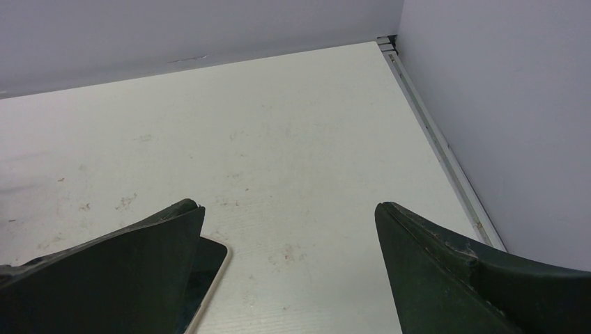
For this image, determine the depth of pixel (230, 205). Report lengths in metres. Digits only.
0.472
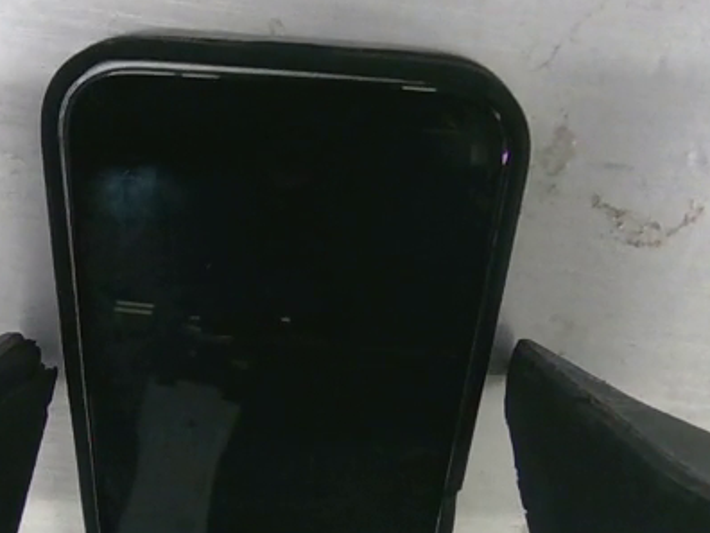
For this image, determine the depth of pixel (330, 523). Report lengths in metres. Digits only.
0.164
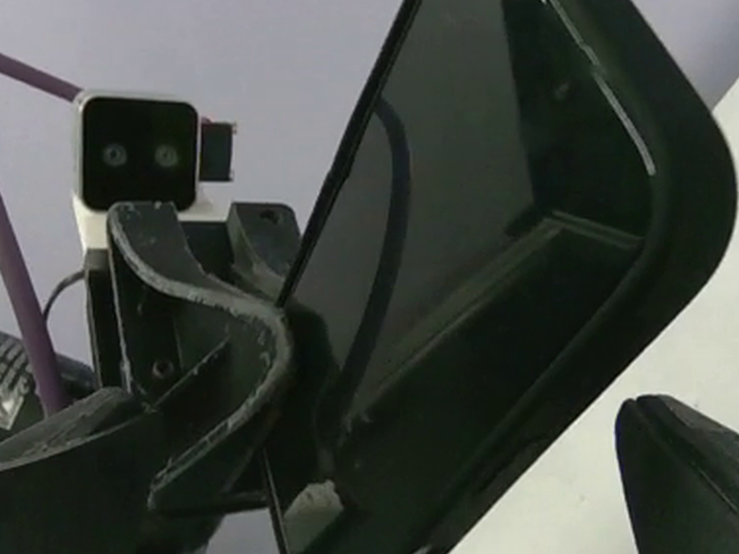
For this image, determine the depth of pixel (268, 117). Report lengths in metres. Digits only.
0.696
